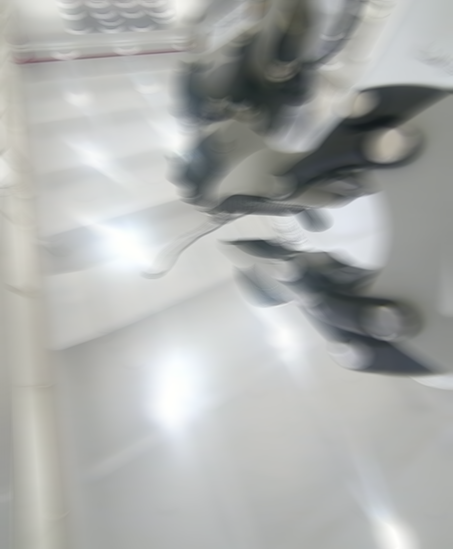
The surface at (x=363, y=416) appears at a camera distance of 2.57 meters.
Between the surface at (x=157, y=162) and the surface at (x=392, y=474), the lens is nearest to the surface at (x=392, y=474).
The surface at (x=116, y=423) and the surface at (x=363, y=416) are 2.29 meters apart.
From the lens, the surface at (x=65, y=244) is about 2.75 meters away.
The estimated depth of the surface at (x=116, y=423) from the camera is 2.33 meters.
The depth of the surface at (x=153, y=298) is 2.47 meters.
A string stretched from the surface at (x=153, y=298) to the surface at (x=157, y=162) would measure 2.09 meters.
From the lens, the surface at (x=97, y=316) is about 2.37 meters away.
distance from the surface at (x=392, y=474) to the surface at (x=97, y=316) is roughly 2.99 meters
